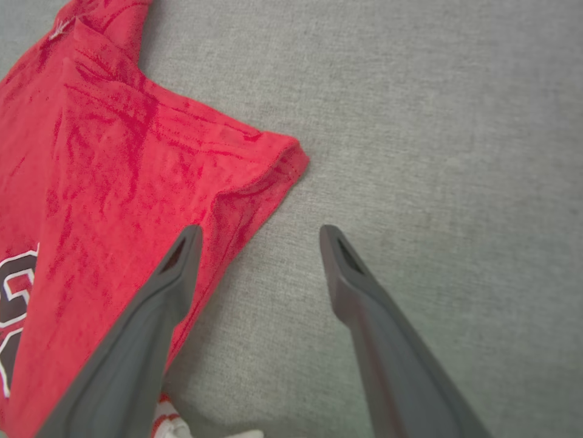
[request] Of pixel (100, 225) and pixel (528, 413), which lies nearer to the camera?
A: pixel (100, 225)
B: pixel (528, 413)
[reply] B: pixel (528, 413)
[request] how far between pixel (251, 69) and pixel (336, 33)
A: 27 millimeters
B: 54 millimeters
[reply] B: 54 millimeters
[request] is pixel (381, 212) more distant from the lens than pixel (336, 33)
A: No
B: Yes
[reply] A: No
